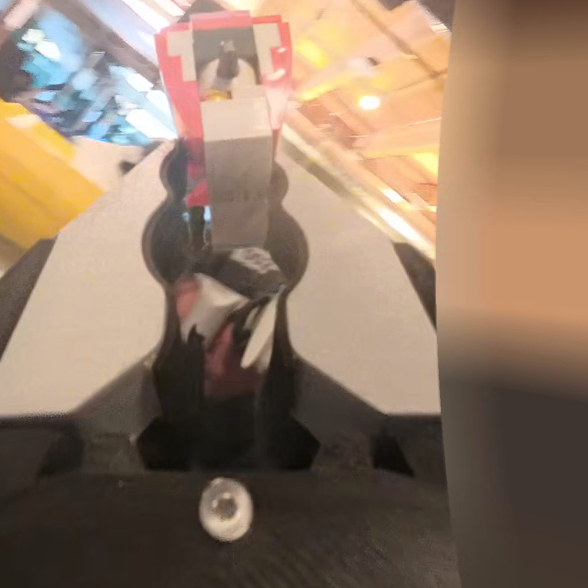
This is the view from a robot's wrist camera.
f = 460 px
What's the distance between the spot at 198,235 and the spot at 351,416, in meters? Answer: 0.093 m.
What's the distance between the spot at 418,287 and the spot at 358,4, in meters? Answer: 4.643 m.
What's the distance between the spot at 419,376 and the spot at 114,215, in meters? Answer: 0.067 m.
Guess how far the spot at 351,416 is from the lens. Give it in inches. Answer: 2.9 in.
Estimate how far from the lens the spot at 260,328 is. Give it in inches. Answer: 10.1 in.
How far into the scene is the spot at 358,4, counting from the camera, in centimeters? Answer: 386.8 cm.
